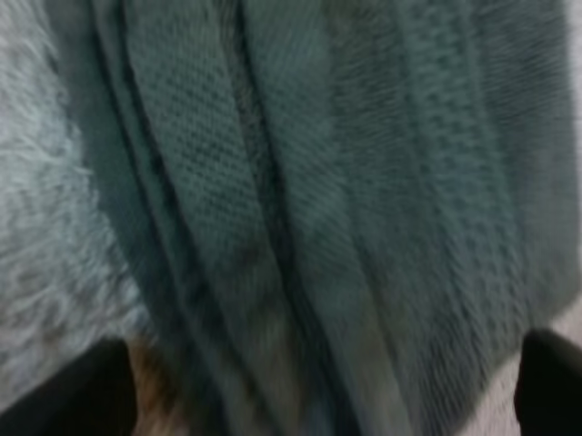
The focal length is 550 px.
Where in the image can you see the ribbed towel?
[346, 201]

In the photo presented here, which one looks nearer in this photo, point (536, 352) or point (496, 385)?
point (536, 352)

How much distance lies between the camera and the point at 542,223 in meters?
0.166

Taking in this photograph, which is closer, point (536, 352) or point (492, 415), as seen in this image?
point (536, 352)

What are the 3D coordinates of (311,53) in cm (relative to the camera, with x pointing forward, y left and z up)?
(11.5, -0.2, 3.6)

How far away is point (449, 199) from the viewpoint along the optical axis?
0.140 m

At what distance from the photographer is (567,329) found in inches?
7.15

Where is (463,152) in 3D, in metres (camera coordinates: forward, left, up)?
(0.142, -0.041, 0.019)

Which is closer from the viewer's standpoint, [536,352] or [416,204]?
[536,352]

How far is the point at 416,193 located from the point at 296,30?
49mm

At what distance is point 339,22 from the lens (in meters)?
0.118

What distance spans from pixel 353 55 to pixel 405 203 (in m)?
0.037

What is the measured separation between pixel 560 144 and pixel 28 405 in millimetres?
155

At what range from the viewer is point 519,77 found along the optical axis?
0.155 metres

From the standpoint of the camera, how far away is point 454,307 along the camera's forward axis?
0.145m

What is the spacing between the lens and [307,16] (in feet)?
0.370

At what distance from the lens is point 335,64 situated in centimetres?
11.9

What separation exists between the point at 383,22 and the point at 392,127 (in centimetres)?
2.3
